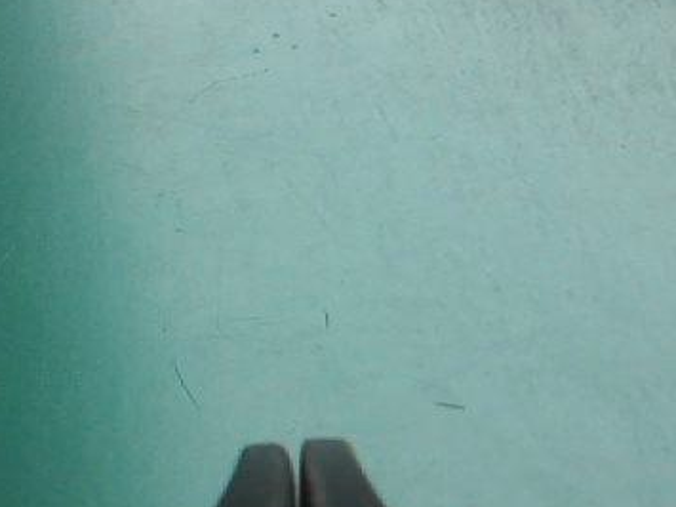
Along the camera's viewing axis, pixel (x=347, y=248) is 13.5 inches out.
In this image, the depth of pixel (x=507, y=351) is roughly 12.7 inches.
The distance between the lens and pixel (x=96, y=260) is 12.9 inches.
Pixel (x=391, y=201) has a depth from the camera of 14.1 inches.
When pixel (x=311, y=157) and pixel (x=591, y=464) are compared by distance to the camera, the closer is pixel (x=591, y=464).
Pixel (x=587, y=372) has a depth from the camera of 12.6 inches.
